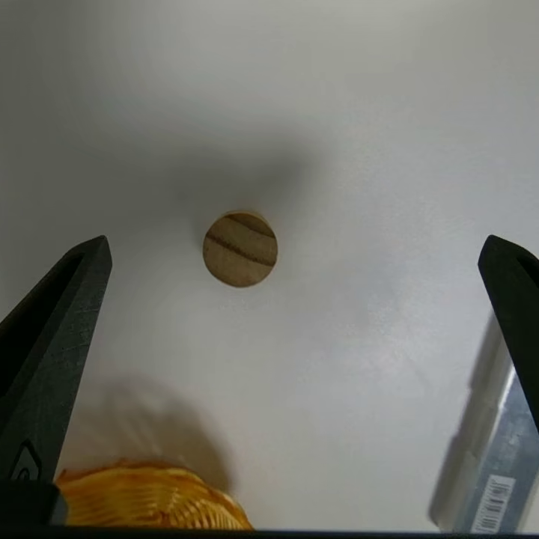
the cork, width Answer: 3.2 centimeters
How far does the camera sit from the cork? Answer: 20.7 centimeters
